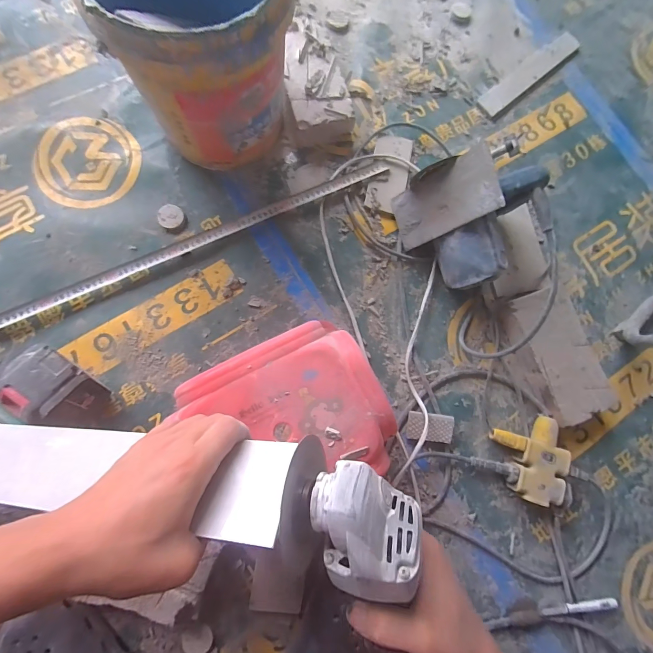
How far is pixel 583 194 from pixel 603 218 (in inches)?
2.29

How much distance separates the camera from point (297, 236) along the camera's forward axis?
1.842ft

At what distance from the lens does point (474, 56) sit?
655 mm

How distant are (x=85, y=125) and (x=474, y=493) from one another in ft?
2.875

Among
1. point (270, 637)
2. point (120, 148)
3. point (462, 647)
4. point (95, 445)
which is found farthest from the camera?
point (120, 148)

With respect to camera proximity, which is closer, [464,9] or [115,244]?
[115,244]

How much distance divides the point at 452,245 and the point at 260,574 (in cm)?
56.8

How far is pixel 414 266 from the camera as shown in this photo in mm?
585

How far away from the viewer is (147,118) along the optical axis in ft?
1.897

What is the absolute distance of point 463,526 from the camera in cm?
52.2

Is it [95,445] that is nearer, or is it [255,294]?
[95,445]

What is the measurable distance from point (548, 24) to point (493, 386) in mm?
751

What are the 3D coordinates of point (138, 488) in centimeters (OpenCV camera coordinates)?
(-12.0, 10.3, 21.1)

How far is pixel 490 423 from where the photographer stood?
0.547 metres

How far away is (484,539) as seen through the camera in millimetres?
521

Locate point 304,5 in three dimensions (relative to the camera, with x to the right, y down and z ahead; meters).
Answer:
(-0.041, -0.603, 0.623)

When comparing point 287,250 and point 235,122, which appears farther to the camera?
point 287,250

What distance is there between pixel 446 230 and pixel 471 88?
1.137 feet

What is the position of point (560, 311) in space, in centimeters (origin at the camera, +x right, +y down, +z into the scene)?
(37.8, -2.4, 53.5)

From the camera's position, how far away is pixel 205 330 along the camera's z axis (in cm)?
52.7

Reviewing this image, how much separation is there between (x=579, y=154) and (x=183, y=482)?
833 mm

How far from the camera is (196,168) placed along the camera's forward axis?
0.573m

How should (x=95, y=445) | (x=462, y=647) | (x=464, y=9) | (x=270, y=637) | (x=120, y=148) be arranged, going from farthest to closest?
1. (x=464, y=9)
2. (x=120, y=148)
3. (x=270, y=637)
4. (x=95, y=445)
5. (x=462, y=647)
